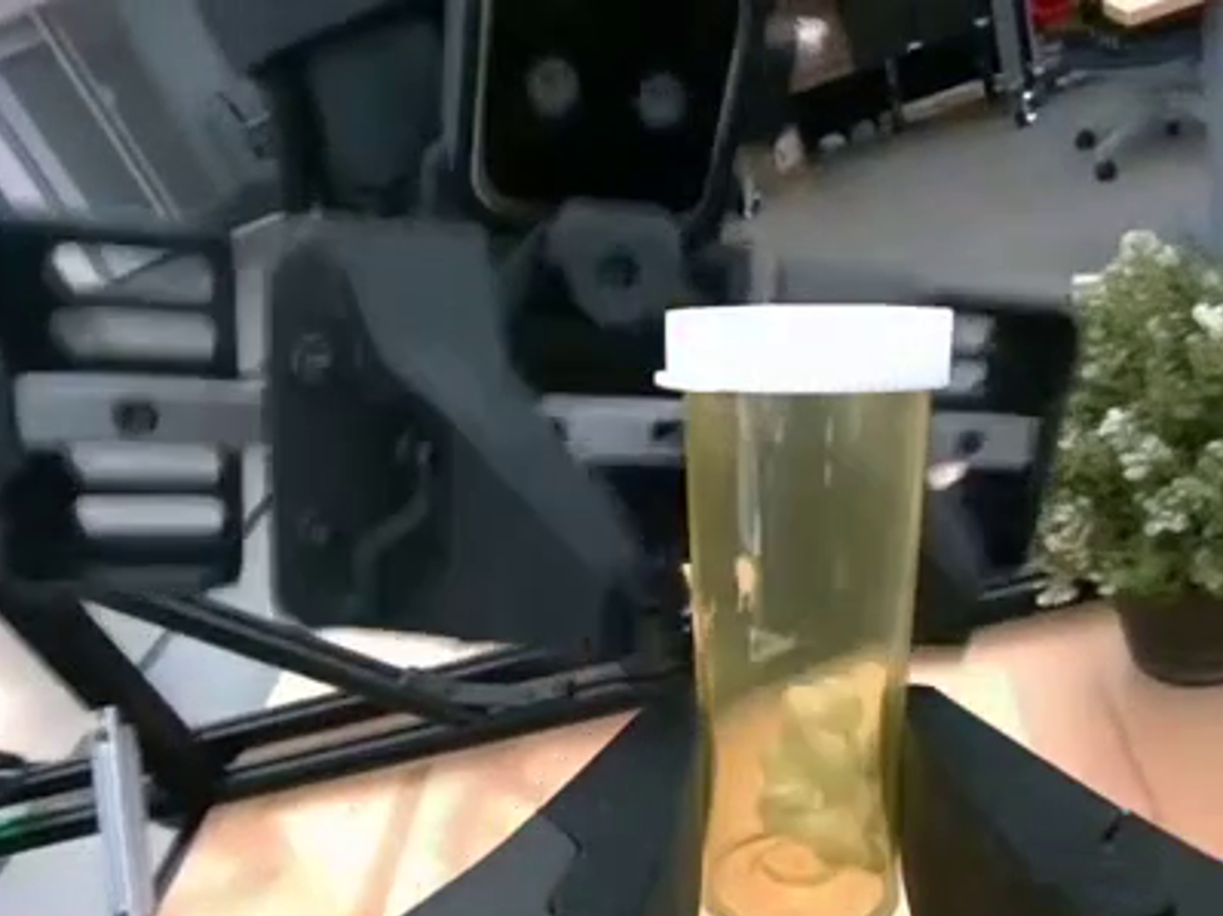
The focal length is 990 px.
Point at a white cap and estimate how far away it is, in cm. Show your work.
Location: (783, 347)
Endpoints: (666, 349), (951, 349)
Apparent size = 951 − 666 = 285 px
True size ≈ 2.4 cm
Distance from the camera = focal length × true size ÷ apparent size = 990 × 2.4 ÷ 285 = 8.3 cm
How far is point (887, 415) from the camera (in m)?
0.081
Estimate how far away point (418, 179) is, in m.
0.203
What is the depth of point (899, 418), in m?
0.082
